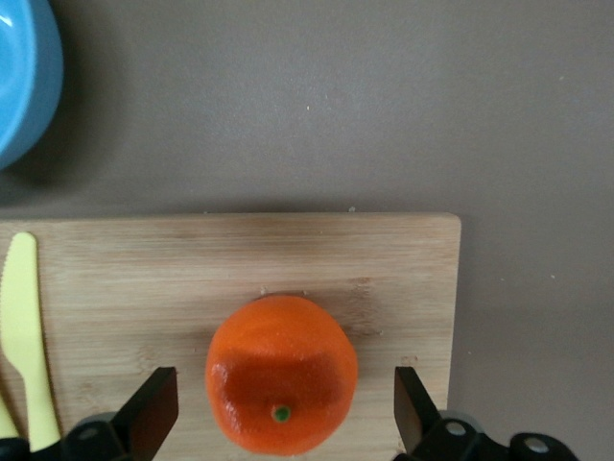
Q: What translation of the gripper, in its own frame, lands the fingertips on the cutting board located at (139, 290)?
[a] 84 millimeters right, 28 millimeters up, 42 millimeters forward [b] 84 millimeters left, 28 millimeters down, 42 millimeters forward [c] 84 millimeters left, 28 millimeters up, 42 millimeters forward [d] 84 millimeters right, 28 millimeters down, 42 millimeters forward
A: c
Q: Please give the horizontal and the vertical move that line up the jaws with the orange located at (282, 369).
A: 2 millimeters left, 4 millimeters up.
